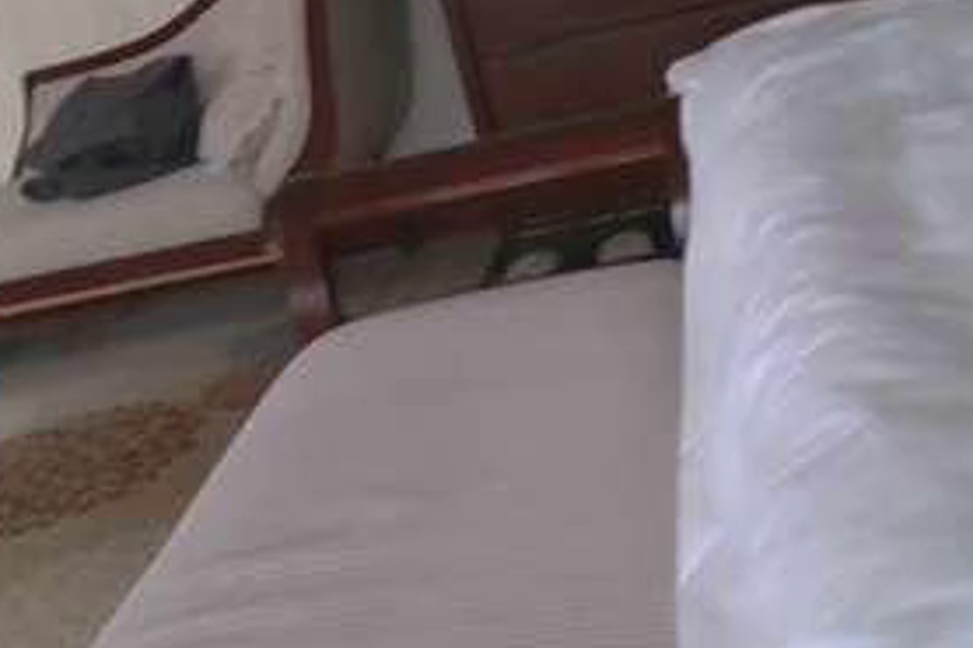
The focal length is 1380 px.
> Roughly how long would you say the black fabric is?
0.41 meters
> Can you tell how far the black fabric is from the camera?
2.99 meters
